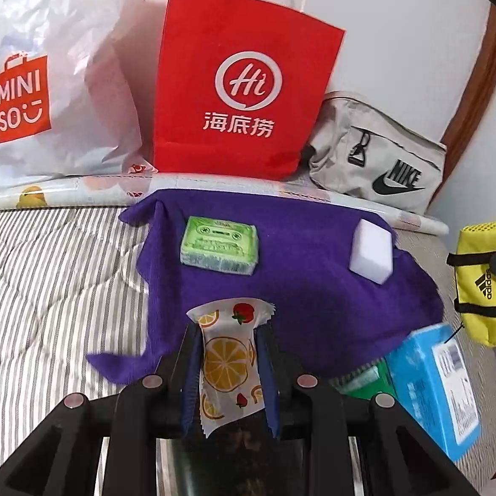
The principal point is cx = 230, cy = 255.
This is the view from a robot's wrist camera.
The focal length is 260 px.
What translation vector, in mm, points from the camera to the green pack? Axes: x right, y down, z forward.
(141, 119, 225)
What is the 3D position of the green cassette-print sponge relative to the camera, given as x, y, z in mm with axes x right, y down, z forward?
(-8, -20, 251)
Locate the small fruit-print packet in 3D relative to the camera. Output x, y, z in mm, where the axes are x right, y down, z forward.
(0, 41, 118)
